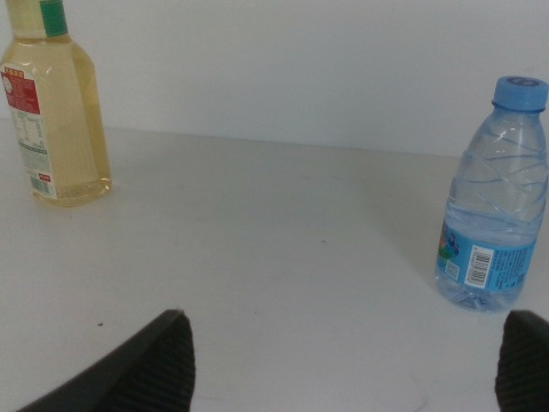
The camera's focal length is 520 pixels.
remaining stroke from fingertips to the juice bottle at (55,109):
33.1 cm.
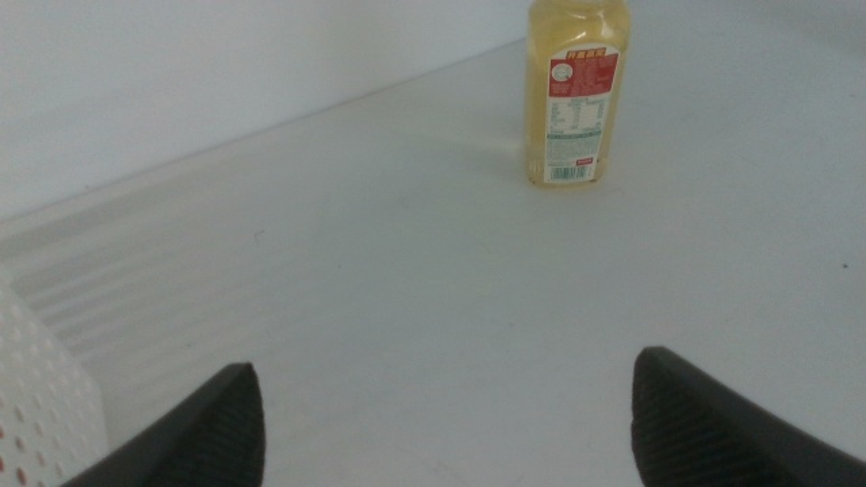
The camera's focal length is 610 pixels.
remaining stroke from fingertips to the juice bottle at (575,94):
29.2 cm.
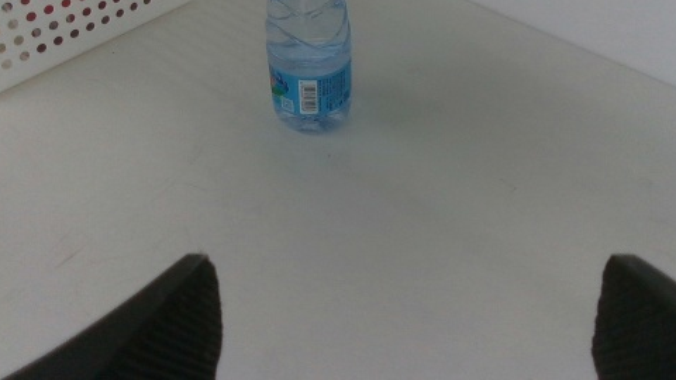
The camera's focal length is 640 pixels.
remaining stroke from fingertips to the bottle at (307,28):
35.1 cm.
